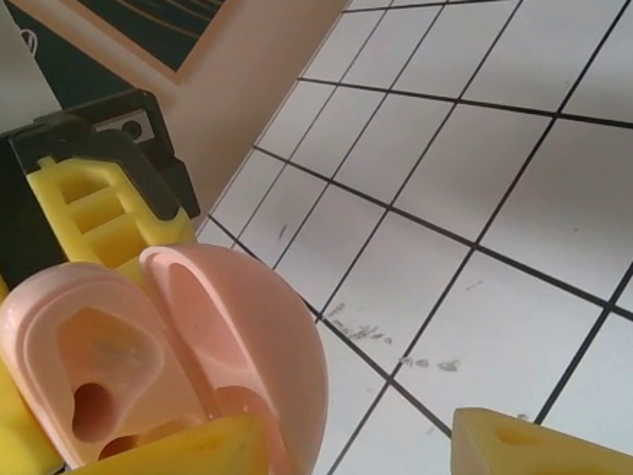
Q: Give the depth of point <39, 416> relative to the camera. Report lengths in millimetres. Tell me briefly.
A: Its depth is about 89 millimetres.
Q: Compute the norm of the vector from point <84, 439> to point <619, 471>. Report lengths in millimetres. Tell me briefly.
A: The distance is about 75 millimetres.
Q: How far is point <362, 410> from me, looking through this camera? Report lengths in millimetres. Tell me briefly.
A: 364 millimetres from the camera.
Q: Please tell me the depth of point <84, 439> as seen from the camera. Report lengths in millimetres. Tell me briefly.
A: It's about 88 millimetres away.
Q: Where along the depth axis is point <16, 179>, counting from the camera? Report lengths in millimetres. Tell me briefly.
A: Somewhere near 145 millimetres.
